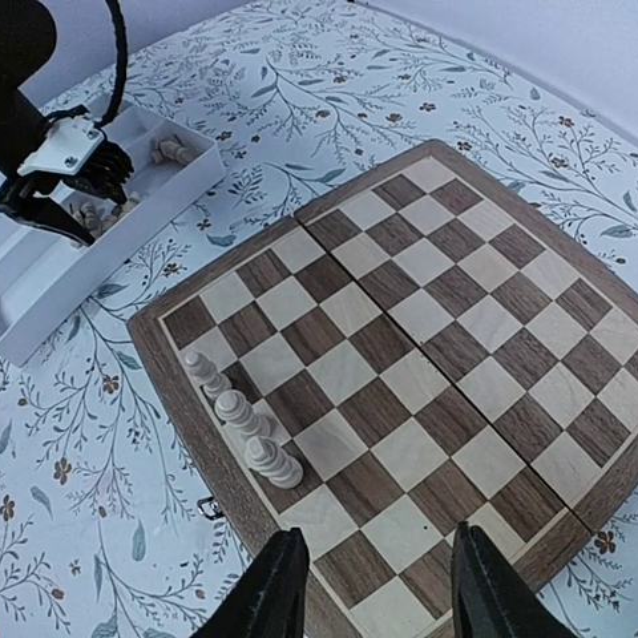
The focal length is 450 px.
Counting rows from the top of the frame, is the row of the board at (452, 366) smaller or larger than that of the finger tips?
smaller
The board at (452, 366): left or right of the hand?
right
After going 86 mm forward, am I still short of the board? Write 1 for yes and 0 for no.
1
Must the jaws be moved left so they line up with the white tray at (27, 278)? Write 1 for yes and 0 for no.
1
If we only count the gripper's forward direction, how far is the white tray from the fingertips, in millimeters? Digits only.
269
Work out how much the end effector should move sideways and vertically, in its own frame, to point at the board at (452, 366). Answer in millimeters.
46 right, then 46 down
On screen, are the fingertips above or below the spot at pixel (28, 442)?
below
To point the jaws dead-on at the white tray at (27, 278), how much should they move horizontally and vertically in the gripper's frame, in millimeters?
328 left, then 28 down
